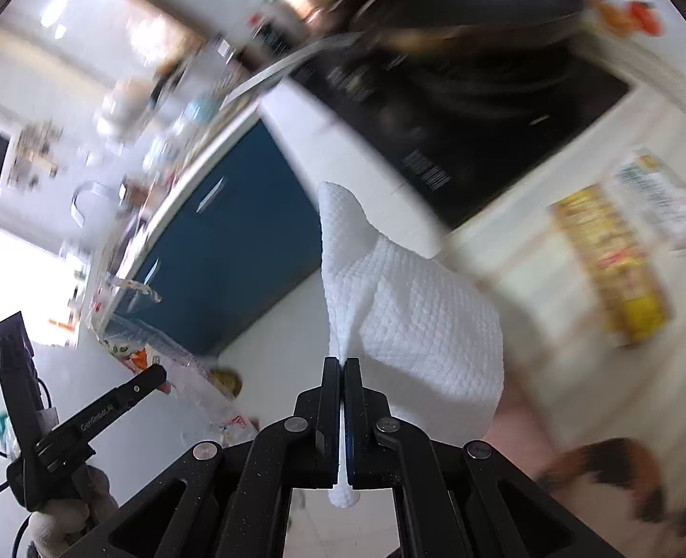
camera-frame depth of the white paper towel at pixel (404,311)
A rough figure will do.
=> About 0.14 m.
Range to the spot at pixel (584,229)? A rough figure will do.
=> About 0.19 m.
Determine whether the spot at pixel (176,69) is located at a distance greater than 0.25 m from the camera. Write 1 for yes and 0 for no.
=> 1
